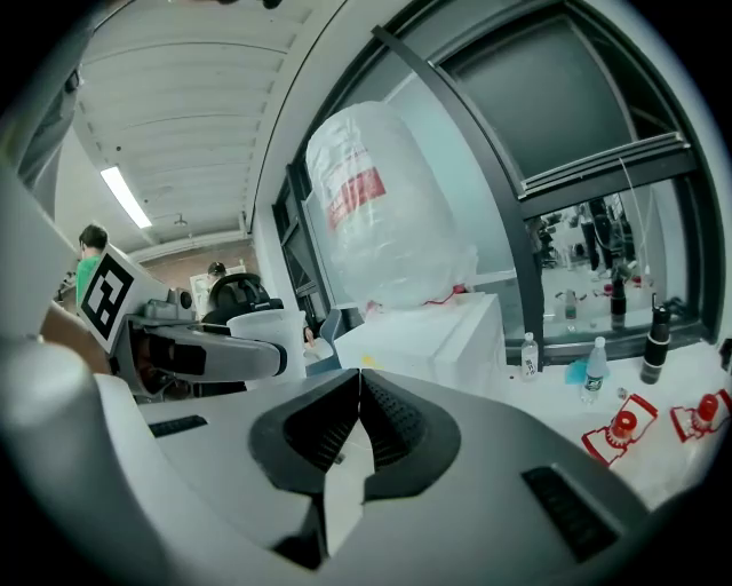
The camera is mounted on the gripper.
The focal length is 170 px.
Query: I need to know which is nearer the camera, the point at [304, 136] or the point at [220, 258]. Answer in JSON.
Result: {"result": "point at [304, 136]"}
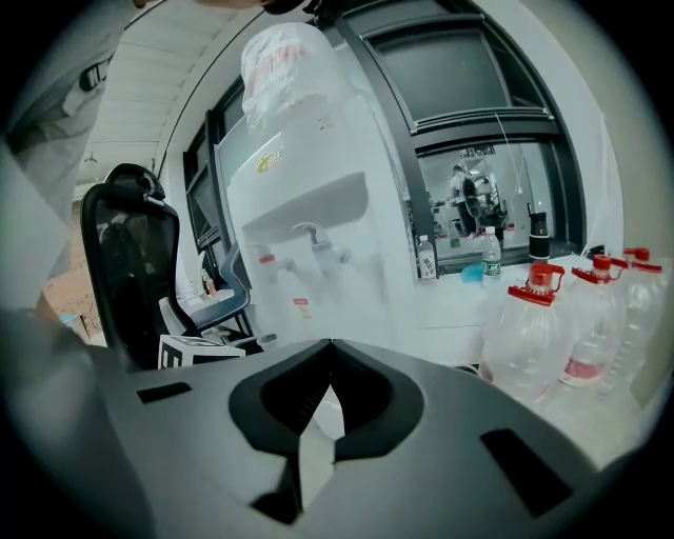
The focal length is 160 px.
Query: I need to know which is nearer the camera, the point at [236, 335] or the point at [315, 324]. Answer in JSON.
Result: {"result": "point at [315, 324]"}
